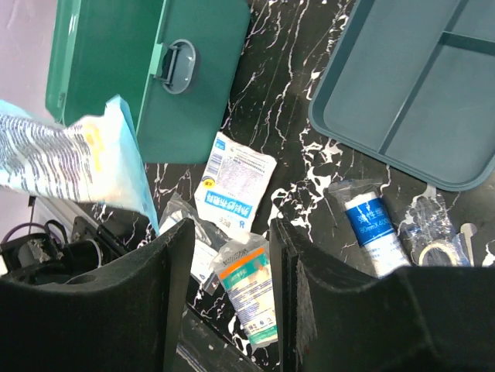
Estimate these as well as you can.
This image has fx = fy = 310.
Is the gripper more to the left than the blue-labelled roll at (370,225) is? yes
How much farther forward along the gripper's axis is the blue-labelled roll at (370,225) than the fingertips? Roughly 6 centimetres.
